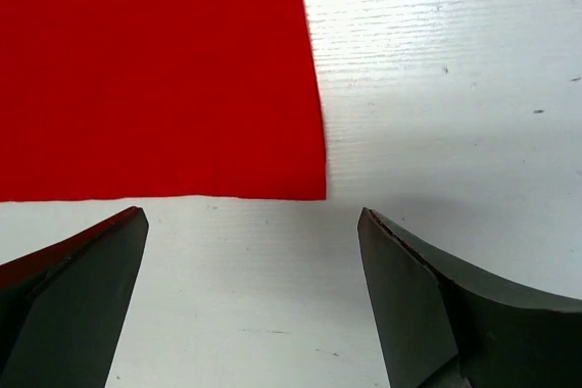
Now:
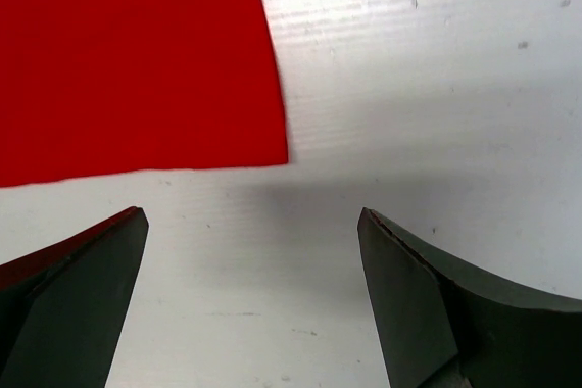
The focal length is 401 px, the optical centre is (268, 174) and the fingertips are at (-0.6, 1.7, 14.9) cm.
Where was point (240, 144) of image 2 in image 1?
[284, 178]
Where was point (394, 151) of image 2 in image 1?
[421, 194]
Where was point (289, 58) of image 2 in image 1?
[332, 107]
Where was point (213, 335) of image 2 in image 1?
[242, 349]
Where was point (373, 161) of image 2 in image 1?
[402, 202]
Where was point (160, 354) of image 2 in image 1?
[190, 364]
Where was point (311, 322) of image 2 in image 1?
[335, 343]
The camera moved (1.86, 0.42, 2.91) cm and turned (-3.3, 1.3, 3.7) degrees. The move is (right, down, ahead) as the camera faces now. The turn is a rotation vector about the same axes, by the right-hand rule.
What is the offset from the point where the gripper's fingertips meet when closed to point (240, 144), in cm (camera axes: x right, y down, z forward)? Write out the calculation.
Match in image 1: (284, 178)
Lens distortion: small
With the camera's turn undone = (284, 178) rotated by (3.3, -1.3, -3.7) degrees = (274, 154)
Parallax in x = 274 - 240 = 34 px
Pixels from centre = 274 - 268 = 6 px
Depth = (focal length · move right - pixels from centre · move ahead) / parallax = (401 · 1.86 - 6 · 2.91) / 34 = (745.86 - 17.46) / 34 = 728.4 / 34 = 21.4 cm
Right of the camera = (x - centre x) · depth / focal length = (240 - 268) · 21.4 / 401 = -1.5 cm
Down from the camera = (y - centre y) · depth / focal length = (144 - 174) · 21.4 / 401 = -1.6 cm
Offset = (right, down, depth) - fingertips = (-1.5, -1.6, 21.4) - (-0.6, 1.7, 14.9) = (-0.9, -3.3, 6.5) cm
Would the fingertips close on that exact spot? no
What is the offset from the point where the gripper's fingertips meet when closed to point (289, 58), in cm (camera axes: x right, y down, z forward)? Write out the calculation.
Match in image 1: (332, 107)
Lens distortion: small
With the camera's turn undone = (332, 107) rotated by (3.3, -1.3, -3.7) degrees = (318, 80)
Parallax in x = 318 - 289 = 29 px
Pixels from centre = 318 - 268 = 50 px
Depth = (focal length · move right - pixels from centre · move ahead) / parallax = (401 · 1.86 - 50 · 2.91) / 29 = (745.86 - 145.5) / 29 = 600.36 / 29 = 20.7 cm
Right of the camera = (x - centre x) · depth / focal length = (289 - 268) · 20.7 / 401 = 1.1 cm
Down from the camera = (y - centre y) · depth / focal length = (58 - 174) · 20.7 / 401 = -6.0 cm
Offset = (right, down, depth) - fingertips = (1.1, -6.0, 20.7) - (-0.6, 1.7, 14.9) = (1.7, -7.7, 5.8) cm
Would the fingertips close on that exact spot? no
